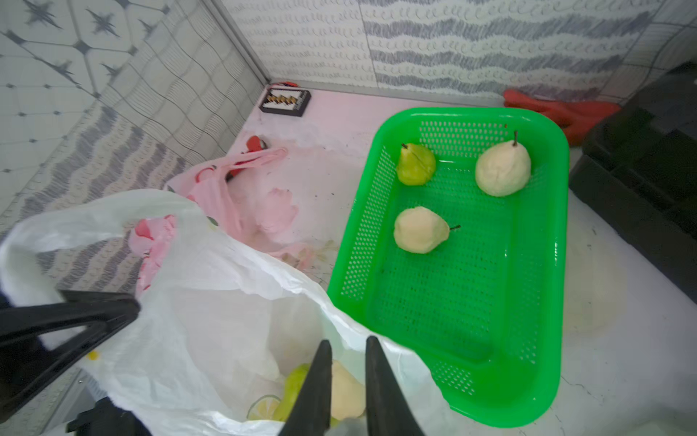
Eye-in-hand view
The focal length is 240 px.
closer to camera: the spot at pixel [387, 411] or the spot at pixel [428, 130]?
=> the spot at pixel [387, 411]
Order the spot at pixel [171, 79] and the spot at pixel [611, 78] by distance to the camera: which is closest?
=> the spot at pixel [611, 78]
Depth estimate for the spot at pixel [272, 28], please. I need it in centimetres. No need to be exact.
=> approximately 60 centimeters
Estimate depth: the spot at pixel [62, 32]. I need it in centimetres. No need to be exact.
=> approximately 42 centimeters
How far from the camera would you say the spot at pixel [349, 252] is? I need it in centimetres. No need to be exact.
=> approximately 36 centimeters
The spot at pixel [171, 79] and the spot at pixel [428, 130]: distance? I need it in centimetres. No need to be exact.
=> approximately 60 centimeters
